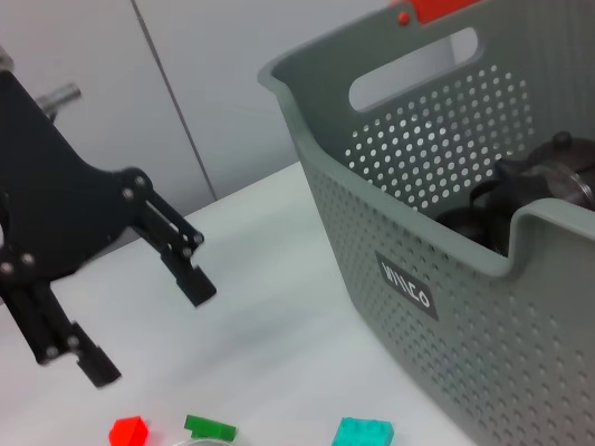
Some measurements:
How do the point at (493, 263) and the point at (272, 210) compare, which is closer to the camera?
Between the point at (272, 210) and the point at (493, 263), the nearer to the camera turns out to be the point at (493, 263).
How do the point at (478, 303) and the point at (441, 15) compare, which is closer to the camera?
Between the point at (441, 15) and the point at (478, 303), the nearer to the camera turns out to be the point at (478, 303).
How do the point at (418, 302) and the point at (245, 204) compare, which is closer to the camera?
Between the point at (245, 204) and the point at (418, 302), the nearer to the camera turns out to be the point at (418, 302).
